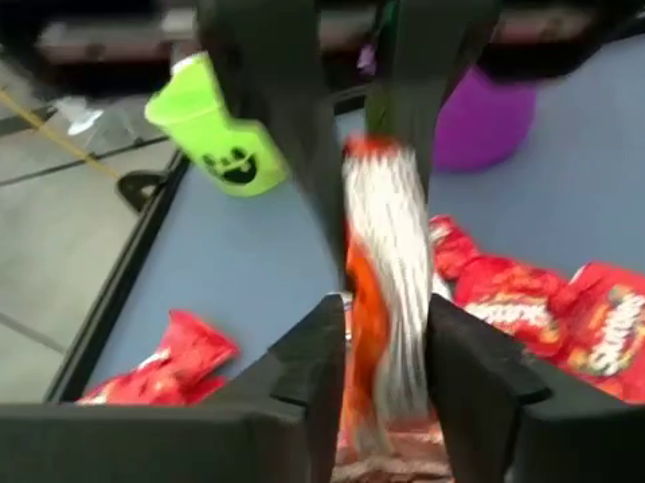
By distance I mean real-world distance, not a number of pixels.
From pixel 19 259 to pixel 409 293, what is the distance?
286.3 cm

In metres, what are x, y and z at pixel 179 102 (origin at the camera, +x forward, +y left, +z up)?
(0.491, 0.158, 0.154)

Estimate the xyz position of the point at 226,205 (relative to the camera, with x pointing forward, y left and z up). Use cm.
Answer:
(48.9, 10.6, 3.9)

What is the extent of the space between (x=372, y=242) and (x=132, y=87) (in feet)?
0.343

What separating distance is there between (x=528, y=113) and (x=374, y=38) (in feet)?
0.891

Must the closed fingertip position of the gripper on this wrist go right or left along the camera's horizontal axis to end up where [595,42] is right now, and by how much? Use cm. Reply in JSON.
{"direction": "right", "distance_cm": 7.9}

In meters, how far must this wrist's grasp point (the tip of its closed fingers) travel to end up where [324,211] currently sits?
0.032

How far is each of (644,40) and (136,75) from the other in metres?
0.488

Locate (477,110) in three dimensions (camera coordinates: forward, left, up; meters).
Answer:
(0.326, -0.118, 0.100)

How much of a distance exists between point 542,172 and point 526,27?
0.246 m

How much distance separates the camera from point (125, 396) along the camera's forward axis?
332 mm

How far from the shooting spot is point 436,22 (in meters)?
0.108

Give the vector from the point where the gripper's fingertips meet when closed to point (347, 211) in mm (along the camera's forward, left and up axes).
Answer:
(3, 10, 28)

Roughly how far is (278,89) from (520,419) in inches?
3.60

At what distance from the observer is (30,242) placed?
2.517 m

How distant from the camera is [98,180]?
274.0cm

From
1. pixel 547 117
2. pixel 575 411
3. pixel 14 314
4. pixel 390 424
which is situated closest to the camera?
pixel 575 411

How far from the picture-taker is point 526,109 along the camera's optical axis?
0.345 m

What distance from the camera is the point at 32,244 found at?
2.486 meters

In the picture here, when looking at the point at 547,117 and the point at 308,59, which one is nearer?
the point at 308,59

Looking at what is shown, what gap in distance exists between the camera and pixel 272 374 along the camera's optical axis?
0.067m

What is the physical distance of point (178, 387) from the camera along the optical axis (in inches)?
12.48

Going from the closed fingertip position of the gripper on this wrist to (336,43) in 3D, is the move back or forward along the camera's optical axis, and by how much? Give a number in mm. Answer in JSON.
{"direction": "forward", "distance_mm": 26}

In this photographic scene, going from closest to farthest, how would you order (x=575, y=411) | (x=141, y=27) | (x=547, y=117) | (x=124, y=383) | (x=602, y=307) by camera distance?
(x=575, y=411)
(x=141, y=27)
(x=602, y=307)
(x=124, y=383)
(x=547, y=117)

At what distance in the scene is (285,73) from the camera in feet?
0.361

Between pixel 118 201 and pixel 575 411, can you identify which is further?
pixel 118 201
